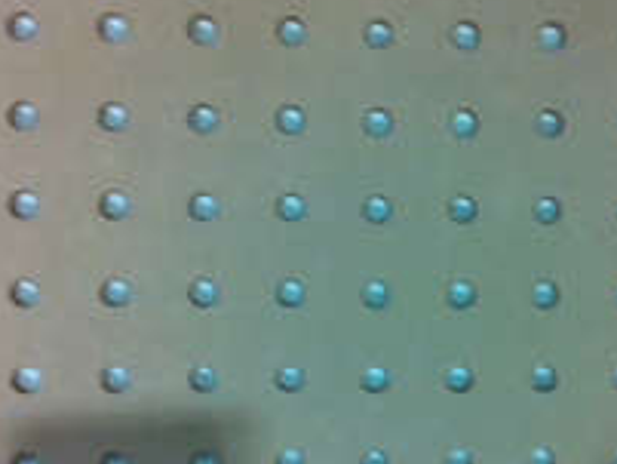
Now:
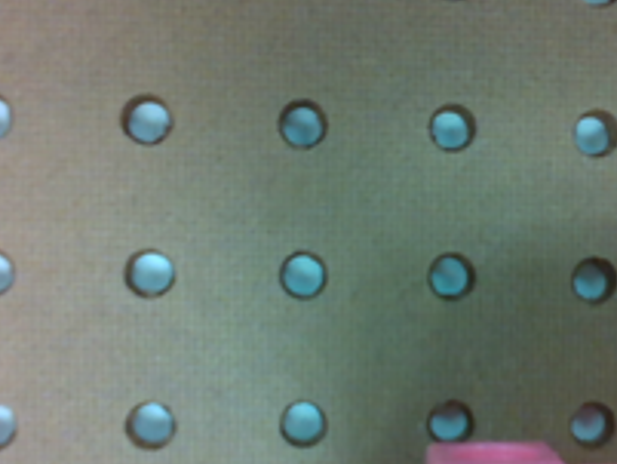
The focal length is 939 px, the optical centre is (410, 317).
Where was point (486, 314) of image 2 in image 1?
out of view
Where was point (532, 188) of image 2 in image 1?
out of view
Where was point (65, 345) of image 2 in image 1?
out of view
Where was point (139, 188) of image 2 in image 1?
[454, 416]
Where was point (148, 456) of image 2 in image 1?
out of view
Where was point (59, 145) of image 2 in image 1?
[412, 394]
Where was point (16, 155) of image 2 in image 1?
[390, 400]
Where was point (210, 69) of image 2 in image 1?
[492, 351]
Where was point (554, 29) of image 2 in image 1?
out of view
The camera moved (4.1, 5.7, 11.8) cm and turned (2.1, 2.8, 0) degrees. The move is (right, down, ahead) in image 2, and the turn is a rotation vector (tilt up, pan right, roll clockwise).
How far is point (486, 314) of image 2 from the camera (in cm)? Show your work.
Match in image 1: out of view, so can't triangulate
Estimated depth ≈ 15.2 cm
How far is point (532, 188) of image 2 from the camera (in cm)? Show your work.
Match in image 1: out of view, so can't triangulate
Estimated depth ≈ 15.2 cm
